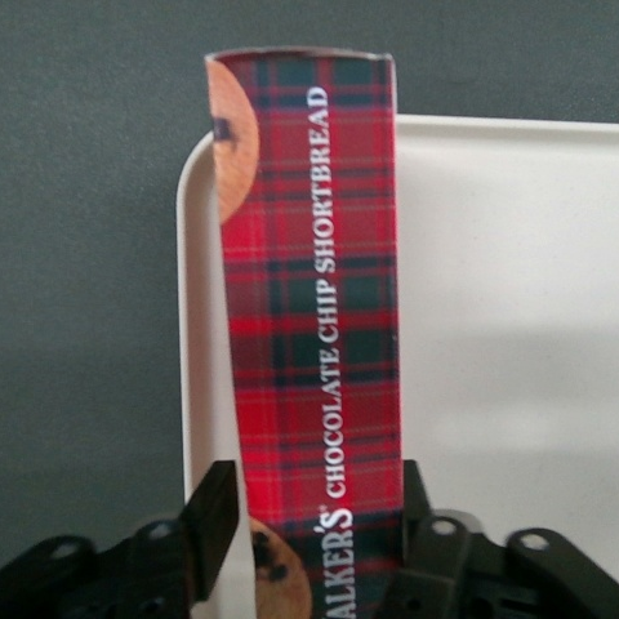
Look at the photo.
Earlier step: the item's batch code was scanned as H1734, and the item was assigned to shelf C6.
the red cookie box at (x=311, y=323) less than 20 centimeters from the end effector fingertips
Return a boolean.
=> true
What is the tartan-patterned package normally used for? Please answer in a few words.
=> Packaging chocolate chip shortbread
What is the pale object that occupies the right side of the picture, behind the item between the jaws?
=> It is a white tray with a raised rim and a rounded corner.
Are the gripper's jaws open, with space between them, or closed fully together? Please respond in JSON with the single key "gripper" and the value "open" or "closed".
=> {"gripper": "open"}
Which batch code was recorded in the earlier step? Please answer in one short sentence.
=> The recorded batch code was H1734.
